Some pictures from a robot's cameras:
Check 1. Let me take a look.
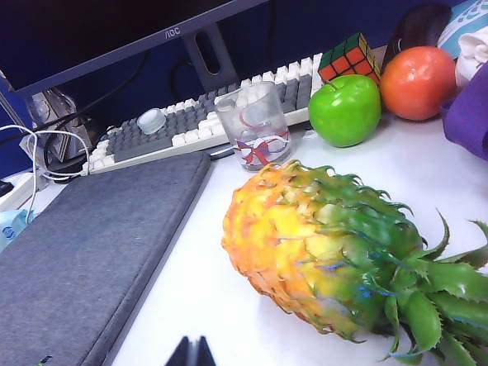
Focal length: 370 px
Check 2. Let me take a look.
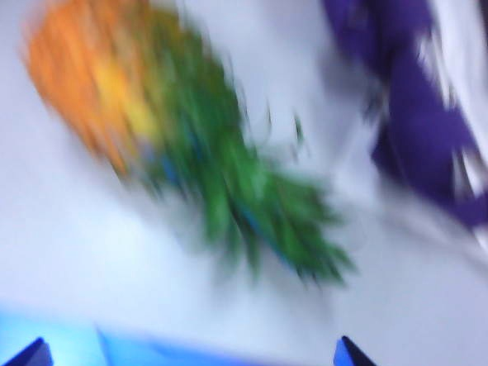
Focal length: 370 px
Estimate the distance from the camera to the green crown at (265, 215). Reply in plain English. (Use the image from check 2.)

The green crown at (265, 215) is at a depth of 20.5 cm.

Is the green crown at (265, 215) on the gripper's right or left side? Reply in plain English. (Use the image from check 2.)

Relative to the end effector, the green crown at (265, 215) falls on the right.

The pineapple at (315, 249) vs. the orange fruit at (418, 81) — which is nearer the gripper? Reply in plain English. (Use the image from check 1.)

In the comparison of the pineapple at (315, 249) and the orange fruit at (418, 81), the gripper's nearest is the pineapple.

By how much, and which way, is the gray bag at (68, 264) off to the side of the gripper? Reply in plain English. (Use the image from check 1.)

Measured sideways from the fingers, the position of the gray bag at (68, 264) is 17.7 cm to the left.

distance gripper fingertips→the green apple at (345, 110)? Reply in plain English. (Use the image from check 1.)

The separation between the fingertips and the green apple at (345, 110) measures 36.2 cm.

